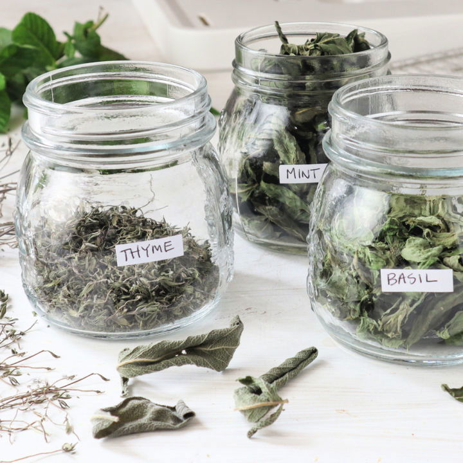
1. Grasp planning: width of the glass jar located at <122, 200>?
About 8 centimeters
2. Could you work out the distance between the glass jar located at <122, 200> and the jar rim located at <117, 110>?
About 4 centimeters
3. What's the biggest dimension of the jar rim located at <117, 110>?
About 7 centimeters
